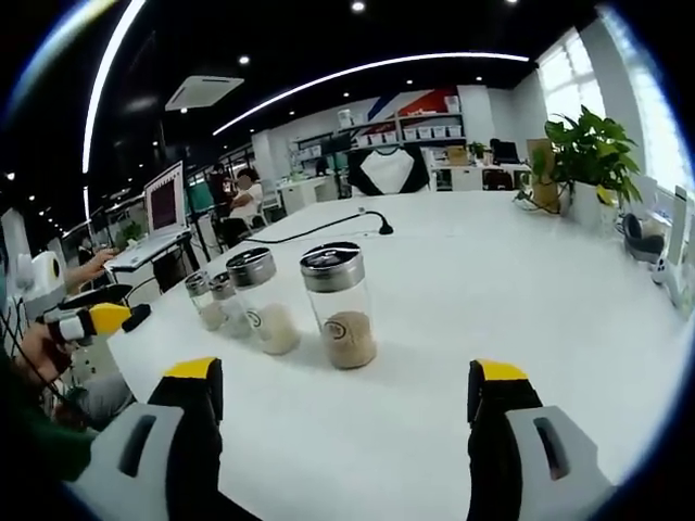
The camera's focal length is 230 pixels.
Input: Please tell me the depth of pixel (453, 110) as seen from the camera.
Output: about 358.1 cm
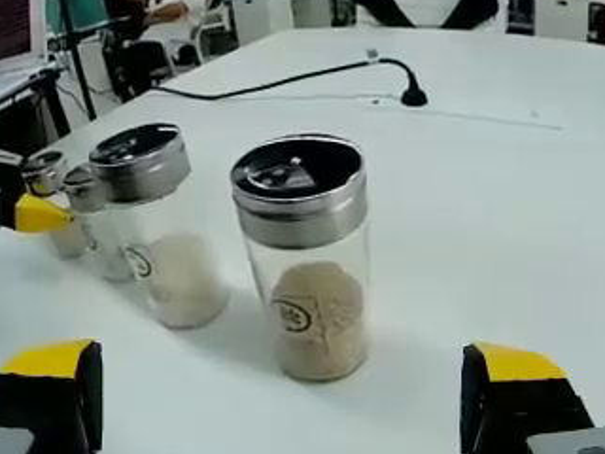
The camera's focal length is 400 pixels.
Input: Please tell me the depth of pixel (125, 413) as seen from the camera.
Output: about 19.6 cm
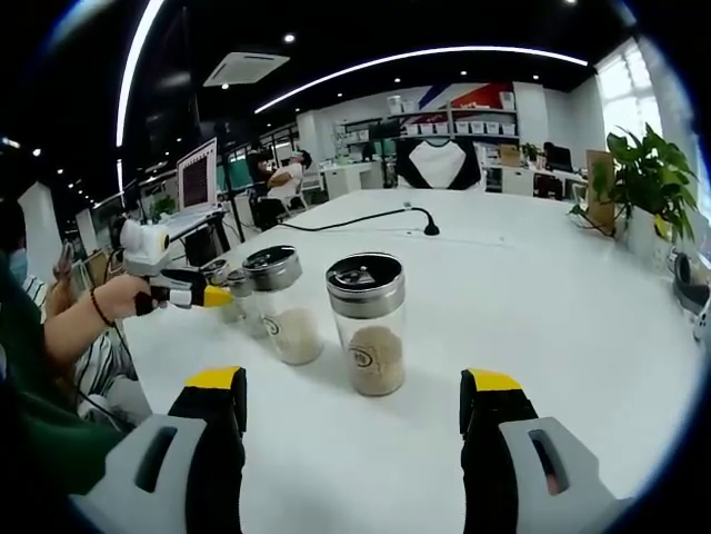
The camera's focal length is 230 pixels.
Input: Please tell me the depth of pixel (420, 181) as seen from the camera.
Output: about 116.7 cm
